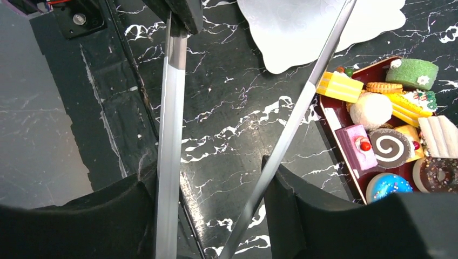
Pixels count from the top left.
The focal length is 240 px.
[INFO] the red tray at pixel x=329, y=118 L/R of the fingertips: right
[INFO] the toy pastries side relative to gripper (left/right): right
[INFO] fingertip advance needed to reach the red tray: 17 cm
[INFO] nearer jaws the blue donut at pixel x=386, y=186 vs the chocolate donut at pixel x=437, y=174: the blue donut
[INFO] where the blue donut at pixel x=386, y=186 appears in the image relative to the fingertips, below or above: below
